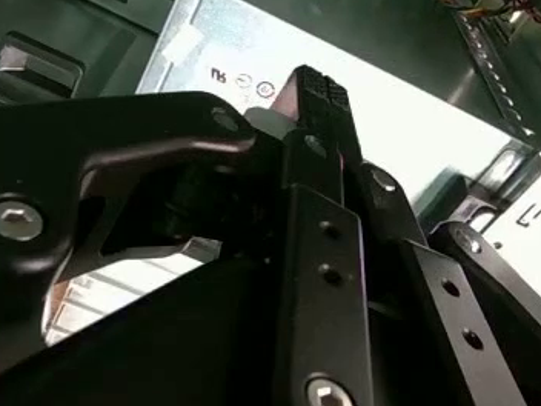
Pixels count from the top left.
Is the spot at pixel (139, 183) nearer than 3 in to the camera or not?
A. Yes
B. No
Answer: B
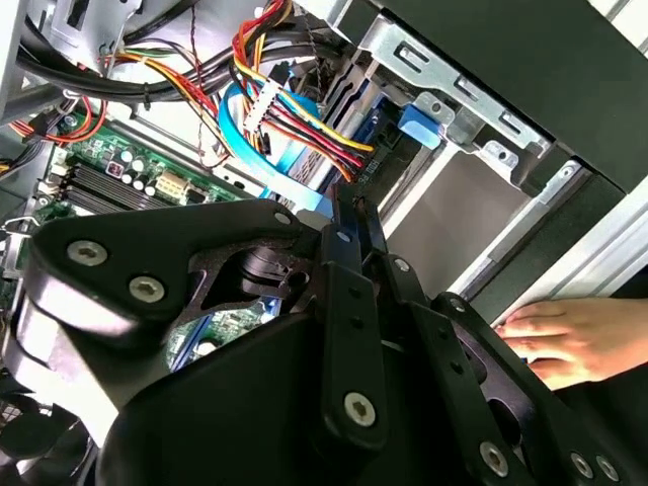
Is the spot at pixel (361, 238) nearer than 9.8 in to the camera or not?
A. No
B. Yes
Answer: B
